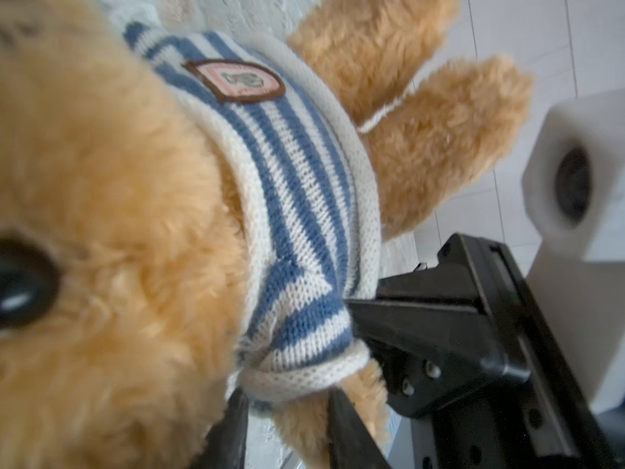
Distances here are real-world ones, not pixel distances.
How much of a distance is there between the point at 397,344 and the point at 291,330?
0.164 feet

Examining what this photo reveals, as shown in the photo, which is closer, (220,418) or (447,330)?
(220,418)

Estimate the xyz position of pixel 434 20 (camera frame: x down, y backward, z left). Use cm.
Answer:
(-9.4, -13.6, -5.6)

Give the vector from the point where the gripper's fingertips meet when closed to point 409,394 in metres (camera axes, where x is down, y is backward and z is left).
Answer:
(0.012, -0.030, -0.054)

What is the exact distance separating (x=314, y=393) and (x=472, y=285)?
80 millimetres

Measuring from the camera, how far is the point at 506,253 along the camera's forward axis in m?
0.140

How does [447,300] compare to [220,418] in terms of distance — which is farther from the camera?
[447,300]

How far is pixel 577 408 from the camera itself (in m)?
0.090

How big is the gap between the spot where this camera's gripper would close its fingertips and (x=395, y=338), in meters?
0.049

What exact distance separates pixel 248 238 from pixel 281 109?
0.048m

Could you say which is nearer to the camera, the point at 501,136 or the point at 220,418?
the point at 220,418

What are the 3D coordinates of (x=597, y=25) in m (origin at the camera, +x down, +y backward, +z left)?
(-0.338, -0.536, -0.491)

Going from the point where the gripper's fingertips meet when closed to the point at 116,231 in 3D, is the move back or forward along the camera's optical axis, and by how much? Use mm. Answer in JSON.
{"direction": "back", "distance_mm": 42}

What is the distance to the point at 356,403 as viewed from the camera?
8.7 cm

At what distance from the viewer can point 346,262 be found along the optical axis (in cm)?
10.6

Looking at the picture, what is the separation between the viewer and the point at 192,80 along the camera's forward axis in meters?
0.084

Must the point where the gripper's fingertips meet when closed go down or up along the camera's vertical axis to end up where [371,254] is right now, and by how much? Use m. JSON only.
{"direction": "up", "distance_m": 0.048}

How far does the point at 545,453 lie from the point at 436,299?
0.053 m

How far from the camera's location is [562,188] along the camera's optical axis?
0.078 meters

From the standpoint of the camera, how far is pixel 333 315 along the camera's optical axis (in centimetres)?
8.8

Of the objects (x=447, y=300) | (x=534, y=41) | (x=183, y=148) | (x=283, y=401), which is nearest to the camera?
(x=183, y=148)

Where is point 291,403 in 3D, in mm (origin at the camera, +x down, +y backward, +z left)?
(52, -83, 7)

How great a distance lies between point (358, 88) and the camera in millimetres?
139

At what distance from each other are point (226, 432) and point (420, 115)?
0.457 ft

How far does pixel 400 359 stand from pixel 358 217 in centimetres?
6.9

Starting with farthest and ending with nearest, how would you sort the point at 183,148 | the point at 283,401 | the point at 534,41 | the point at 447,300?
the point at 534,41, the point at 447,300, the point at 283,401, the point at 183,148

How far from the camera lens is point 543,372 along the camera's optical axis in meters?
0.101
